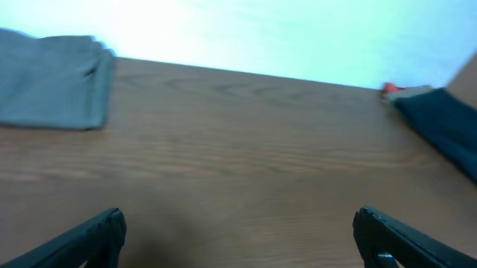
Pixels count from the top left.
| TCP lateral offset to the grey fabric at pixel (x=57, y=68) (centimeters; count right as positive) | -30.1 |
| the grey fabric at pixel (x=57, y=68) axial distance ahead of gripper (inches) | 12.9 |
